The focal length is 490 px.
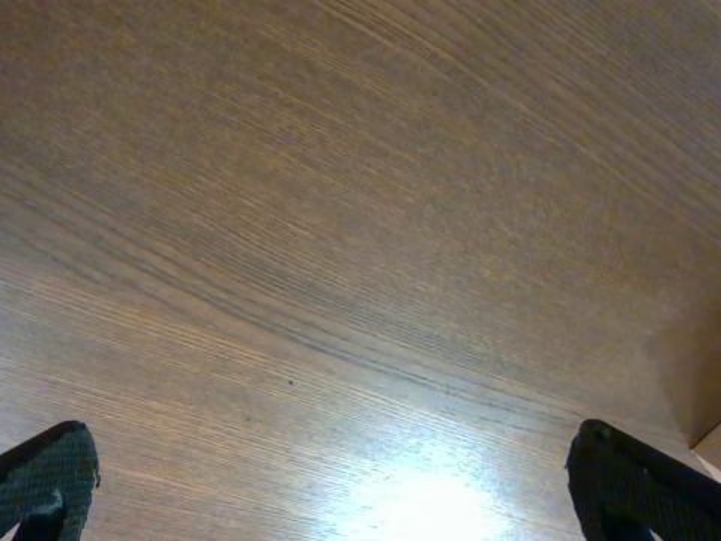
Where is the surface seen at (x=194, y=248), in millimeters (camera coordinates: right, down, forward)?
(-85, -11, 246)

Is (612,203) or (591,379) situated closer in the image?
(612,203)

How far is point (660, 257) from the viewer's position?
322 mm

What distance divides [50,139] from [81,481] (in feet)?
0.611

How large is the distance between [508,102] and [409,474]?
0.233 metres

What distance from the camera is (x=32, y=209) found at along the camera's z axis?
0.730 ft

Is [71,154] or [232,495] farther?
[232,495]

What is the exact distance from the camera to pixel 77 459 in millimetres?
87

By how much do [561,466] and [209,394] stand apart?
24.9cm

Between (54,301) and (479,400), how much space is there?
252 mm

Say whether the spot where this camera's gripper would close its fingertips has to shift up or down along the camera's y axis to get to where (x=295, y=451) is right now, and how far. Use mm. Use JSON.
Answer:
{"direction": "down", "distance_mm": 75}

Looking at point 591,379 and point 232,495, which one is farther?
point 591,379

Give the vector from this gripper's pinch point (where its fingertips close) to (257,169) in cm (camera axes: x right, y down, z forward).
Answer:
(-4.7, -8.5, 14.9)

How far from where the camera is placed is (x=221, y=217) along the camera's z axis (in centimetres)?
24.6

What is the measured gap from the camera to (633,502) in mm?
78

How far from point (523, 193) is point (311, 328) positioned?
0.144 meters

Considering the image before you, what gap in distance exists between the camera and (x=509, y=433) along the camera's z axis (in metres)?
0.329

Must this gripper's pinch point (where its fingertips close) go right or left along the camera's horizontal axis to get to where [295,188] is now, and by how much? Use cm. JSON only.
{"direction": "left", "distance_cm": 2.9}

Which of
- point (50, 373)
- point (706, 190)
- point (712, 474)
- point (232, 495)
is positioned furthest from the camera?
point (712, 474)

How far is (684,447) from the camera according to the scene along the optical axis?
0.372 metres

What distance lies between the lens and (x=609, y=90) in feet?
0.927

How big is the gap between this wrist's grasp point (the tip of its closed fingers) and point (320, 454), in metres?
0.216

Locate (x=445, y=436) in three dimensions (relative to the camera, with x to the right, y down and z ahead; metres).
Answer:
(0.054, 0.107, 0.316)

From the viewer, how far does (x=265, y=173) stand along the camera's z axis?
0.246 meters

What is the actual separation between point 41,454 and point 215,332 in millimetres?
186

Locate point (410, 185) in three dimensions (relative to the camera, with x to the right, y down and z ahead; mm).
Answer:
(27, -46, 267)

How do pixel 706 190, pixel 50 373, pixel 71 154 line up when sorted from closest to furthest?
pixel 71 154, pixel 50 373, pixel 706 190
